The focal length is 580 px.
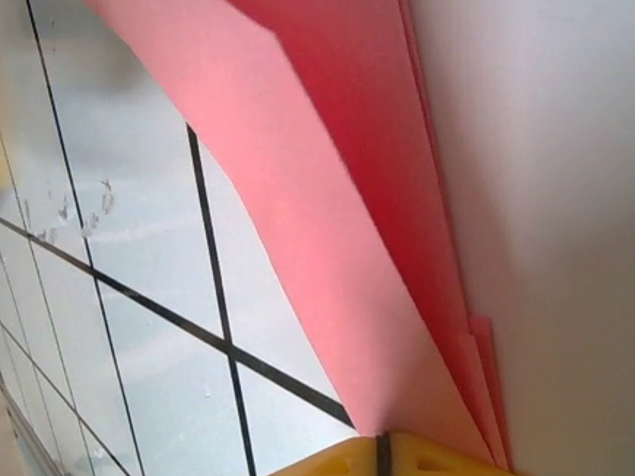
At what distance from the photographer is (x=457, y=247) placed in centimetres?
7.3

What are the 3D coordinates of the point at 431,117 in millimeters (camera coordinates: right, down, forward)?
(14, -15, 71)

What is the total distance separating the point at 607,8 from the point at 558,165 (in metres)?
0.016

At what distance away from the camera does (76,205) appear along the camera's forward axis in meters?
0.211

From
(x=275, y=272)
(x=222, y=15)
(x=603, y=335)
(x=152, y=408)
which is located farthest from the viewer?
(x=152, y=408)

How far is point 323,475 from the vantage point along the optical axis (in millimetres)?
76

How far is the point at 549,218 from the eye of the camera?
0.061 metres

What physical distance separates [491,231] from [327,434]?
6.1cm

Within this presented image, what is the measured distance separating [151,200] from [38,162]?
110mm

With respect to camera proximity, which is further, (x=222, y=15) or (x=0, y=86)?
(x=0, y=86)

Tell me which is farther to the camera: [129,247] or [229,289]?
[129,247]

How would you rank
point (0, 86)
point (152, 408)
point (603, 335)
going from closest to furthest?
point (603, 335)
point (152, 408)
point (0, 86)

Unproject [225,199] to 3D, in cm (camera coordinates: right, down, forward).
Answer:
(-1.8, -0.8, 12.0)

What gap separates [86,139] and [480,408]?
0.149 m

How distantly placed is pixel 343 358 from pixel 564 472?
4.0cm

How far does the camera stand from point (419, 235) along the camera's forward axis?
0.246 ft

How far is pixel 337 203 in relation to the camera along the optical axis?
0.084 metres

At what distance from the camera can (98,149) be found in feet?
0.573

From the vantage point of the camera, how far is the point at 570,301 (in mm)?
61

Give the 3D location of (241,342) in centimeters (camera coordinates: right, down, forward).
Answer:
(-1.7, 2.4, 13.2)

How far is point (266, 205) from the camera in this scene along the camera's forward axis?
0.099m

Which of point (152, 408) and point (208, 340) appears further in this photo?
point (152, 408)

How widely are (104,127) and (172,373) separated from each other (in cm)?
7.3
